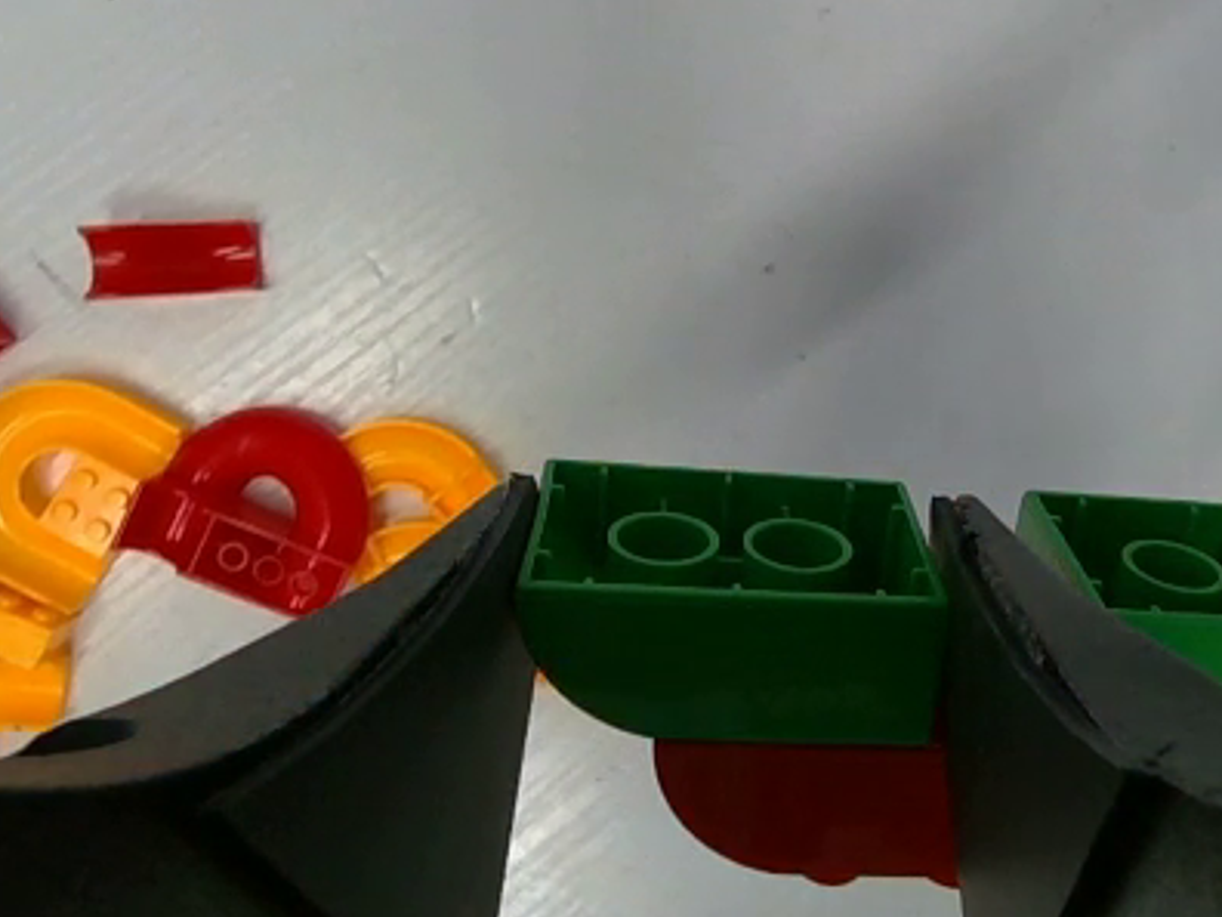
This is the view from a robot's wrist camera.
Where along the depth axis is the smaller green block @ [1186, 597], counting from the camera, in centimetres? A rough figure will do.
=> It's 14 centimetres away.
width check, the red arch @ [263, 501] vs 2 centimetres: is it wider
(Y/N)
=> Y.
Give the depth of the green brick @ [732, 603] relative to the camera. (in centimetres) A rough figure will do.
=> Roughly 13 centimetres.
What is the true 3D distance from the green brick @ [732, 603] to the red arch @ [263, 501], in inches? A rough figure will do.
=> I get 7 inches.
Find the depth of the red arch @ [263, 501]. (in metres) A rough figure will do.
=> 0.28 metres from the camera.
